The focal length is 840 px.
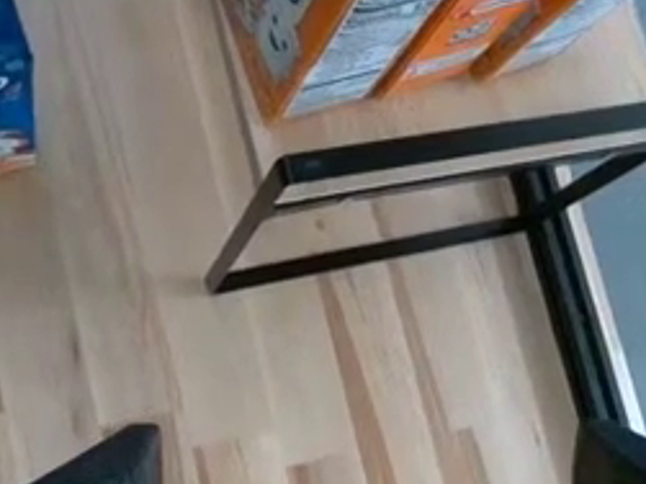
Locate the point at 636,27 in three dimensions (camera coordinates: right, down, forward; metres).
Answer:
(0.145, -0.098, 0.399)

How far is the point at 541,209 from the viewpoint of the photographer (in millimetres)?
509

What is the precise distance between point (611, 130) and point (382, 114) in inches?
3.58

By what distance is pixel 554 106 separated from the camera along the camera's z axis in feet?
1.217

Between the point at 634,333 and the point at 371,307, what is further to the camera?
the point at 634,333

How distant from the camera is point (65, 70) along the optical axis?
46.9cm

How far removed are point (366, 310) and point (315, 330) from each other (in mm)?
34

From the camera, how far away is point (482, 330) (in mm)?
502

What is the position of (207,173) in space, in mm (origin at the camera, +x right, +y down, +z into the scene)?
(-66, -38, 477)

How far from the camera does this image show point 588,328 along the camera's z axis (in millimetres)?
508

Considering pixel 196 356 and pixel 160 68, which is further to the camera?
pixel 160 68

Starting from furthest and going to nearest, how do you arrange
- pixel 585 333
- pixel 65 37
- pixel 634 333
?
pixel 634 333 > pixel 585 333 > pixel 65 37

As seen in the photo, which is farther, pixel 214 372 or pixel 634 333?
pixel 634 333

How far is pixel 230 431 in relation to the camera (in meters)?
0.441

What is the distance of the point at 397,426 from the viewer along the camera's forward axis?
470 mm

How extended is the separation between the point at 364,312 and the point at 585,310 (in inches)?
5.45

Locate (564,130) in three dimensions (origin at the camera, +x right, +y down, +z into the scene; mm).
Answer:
(94, -43, 332)

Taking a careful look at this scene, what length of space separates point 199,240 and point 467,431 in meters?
0.189

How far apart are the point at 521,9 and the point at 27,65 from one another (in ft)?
0.647

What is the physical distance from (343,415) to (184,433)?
3.53 inches

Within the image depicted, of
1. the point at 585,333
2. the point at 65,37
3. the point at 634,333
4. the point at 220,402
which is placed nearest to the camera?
the point at 220,402

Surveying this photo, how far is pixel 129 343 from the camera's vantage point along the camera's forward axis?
0.438m

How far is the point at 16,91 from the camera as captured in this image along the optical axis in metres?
0.361
